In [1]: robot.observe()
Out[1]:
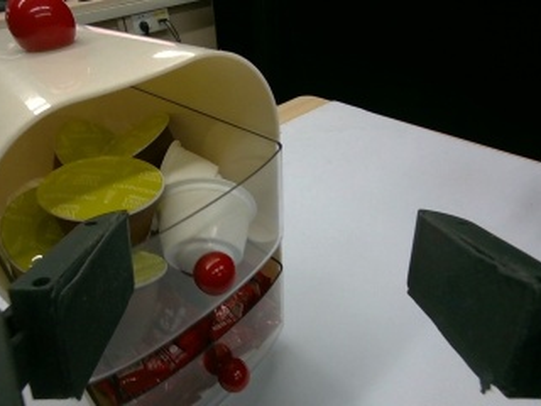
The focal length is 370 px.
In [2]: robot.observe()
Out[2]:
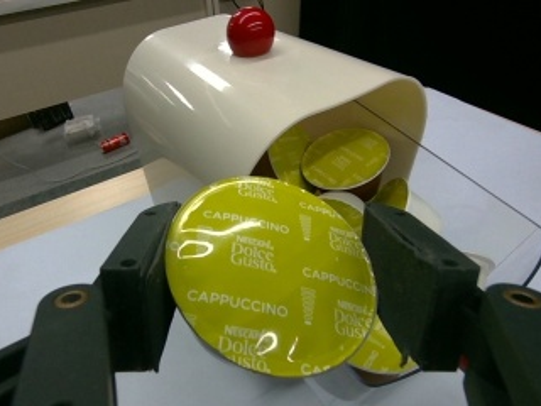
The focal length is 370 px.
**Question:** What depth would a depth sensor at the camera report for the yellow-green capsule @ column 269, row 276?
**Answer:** 8.5 centimetres.

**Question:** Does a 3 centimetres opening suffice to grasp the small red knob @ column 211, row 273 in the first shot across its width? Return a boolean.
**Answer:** True

